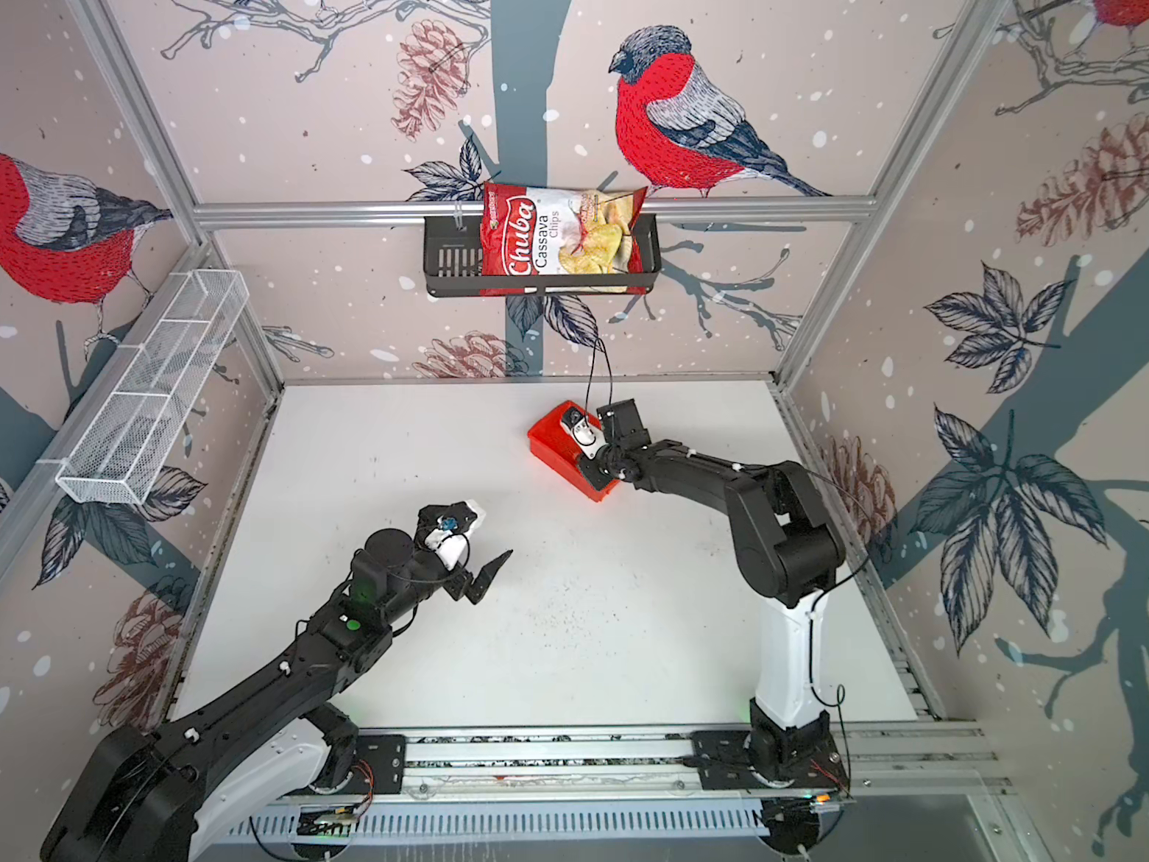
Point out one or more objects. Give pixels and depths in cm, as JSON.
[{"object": "red cassava chips bag", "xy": [528, 230], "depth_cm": 88.9}, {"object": "white wire mesh shelf", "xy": [118, 458], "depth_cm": 70.7}]
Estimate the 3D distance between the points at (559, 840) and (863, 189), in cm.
113.2
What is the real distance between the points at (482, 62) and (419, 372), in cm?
64.2
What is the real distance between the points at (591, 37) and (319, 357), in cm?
81.7
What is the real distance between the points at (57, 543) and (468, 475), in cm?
63.6
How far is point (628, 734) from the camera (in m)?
0.779
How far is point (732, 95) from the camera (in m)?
0.840
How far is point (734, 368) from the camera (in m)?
1.266
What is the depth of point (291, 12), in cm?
75.3
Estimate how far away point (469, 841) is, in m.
0.693
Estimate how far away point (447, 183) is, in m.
0.944
